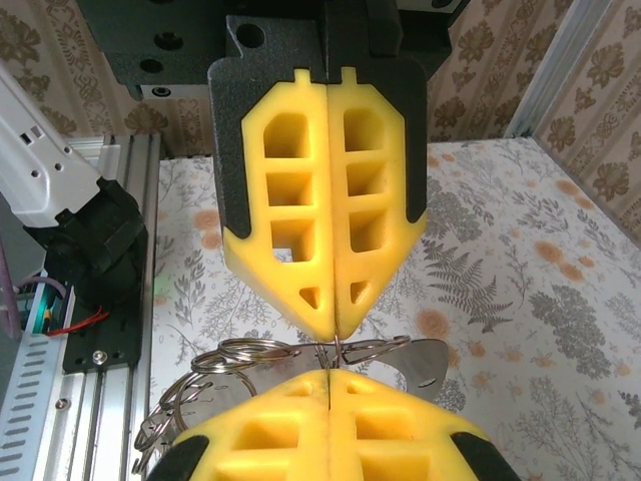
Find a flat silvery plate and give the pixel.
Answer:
(426,361)

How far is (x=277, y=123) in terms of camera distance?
0.296 feet

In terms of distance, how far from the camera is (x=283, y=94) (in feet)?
0.286

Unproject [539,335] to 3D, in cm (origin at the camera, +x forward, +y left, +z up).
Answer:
(47.8, -26.6, -11.7)

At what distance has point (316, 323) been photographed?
3.80 inches

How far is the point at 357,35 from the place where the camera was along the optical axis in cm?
9.2

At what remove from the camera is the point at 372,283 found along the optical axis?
0.330 feet

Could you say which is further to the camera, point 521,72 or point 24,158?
point 521,72

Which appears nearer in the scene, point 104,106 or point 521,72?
point 104,106

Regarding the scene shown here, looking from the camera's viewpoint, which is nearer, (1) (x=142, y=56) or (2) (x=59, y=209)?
(1) (x=142, y=56)

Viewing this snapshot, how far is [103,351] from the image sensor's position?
40.2cm

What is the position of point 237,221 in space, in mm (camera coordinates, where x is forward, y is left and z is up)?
(88, 19, 4)

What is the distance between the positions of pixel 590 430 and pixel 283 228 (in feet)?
1.545

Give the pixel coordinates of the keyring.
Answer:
[232, 353]

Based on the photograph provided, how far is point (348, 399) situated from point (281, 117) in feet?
0.202

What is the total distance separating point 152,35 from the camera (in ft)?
0.307

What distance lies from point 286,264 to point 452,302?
0.445m

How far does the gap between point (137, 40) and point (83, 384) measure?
400 millimetres

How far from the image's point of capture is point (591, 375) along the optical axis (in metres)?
0.449
